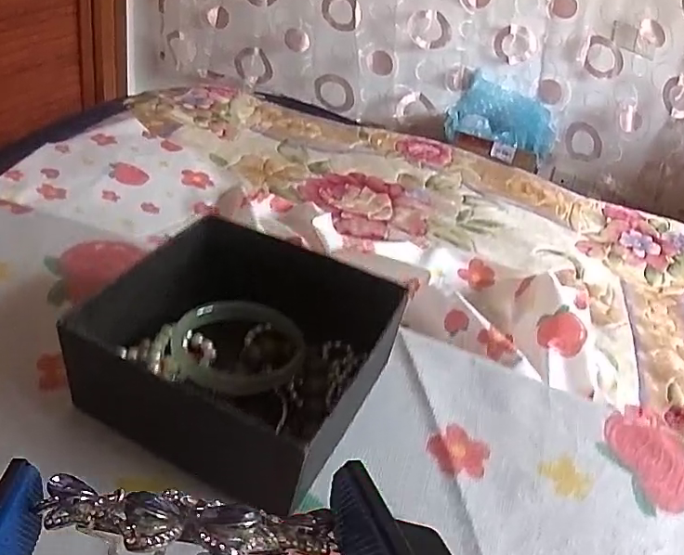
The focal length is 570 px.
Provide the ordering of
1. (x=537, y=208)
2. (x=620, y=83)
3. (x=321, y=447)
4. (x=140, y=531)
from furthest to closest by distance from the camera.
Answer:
(x=620, y=83)
(x=537, y=208)
(x=321, y=447)
(x=140, y=531)

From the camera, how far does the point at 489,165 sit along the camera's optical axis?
1346 mm

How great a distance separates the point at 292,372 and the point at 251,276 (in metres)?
0.071

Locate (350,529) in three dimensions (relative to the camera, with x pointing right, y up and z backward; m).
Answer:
(0.003, -0.047, -0.102)

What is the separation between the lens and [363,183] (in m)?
1.206

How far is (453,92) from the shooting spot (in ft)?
6.530

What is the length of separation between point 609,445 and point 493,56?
1.845 metres

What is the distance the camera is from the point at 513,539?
248 millimetres

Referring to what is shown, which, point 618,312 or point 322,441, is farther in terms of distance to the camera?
point 618,312

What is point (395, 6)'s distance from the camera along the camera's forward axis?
1.868m

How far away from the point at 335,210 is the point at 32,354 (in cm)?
83.2

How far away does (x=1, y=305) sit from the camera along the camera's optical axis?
1.023 feet

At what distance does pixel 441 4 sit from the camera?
183.0 centimetres

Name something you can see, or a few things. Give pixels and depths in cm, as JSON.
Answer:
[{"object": "open black box", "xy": [237, 373], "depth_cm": 30.0}, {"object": "floral quilt", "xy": [423, 197], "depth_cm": 120.1}, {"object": "purple butterfly hair comb", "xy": [181, 523], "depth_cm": 9.9}]

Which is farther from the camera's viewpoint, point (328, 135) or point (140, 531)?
point (328, 135)

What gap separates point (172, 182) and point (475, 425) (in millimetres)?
860

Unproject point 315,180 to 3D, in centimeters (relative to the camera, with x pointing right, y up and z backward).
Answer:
(-5.1, 20.1, -118.5)

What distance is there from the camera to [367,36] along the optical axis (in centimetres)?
194.6
